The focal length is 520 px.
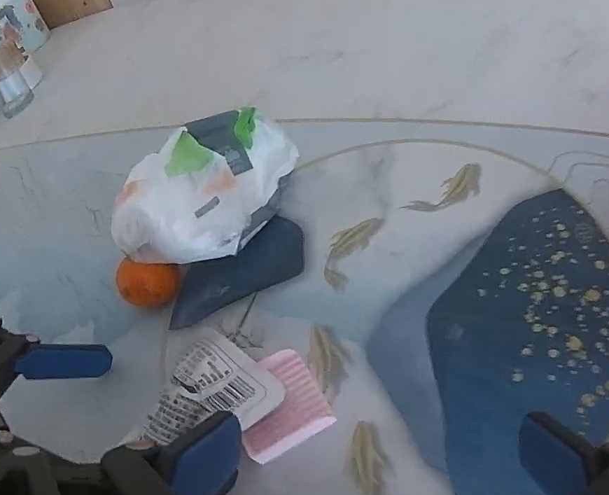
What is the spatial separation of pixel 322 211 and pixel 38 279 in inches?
8.20

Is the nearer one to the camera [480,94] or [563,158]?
[563,158]

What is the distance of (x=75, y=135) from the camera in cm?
45.4

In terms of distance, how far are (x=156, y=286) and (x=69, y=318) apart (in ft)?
0.27

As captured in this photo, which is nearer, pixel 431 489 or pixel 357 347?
pixel 431 489

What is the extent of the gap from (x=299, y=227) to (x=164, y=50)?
1.076ft

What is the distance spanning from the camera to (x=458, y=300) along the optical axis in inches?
9.25

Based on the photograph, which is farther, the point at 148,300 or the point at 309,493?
the point at 148,300

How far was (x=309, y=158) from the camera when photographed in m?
0.33

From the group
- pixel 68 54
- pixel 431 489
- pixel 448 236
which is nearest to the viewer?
pixel 431 489

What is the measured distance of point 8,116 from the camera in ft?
1.82

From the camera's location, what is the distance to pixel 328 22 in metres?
0.45

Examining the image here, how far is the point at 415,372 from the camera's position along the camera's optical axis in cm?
21.9

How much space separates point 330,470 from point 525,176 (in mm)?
187

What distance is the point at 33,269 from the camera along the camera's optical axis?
34.8 cm

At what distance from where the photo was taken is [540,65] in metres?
0.33

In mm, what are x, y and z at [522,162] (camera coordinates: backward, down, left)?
(-279, -51, -123)

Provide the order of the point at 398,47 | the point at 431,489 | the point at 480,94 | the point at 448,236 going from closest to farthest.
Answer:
the point at 431,489 → the point at 448,236 → the point at 480,94 → the point at 398,47

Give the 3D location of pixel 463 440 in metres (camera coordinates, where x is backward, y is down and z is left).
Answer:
(-0.193, 0.077, -0.063)

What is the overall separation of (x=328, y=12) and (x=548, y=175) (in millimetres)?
288

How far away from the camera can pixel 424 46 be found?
0.38m

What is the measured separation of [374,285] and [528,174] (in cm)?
11.0

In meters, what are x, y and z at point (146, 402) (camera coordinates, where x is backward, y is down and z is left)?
(-0.249, 0.076, 0.082)
